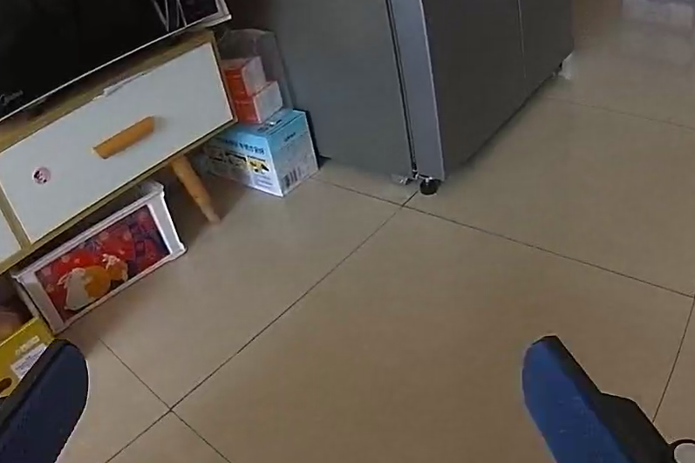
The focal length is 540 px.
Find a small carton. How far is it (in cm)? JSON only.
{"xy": [271, 156], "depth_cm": 115.6}
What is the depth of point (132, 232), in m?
1.01
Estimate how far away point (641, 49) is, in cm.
149.0
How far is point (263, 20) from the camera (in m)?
1.13
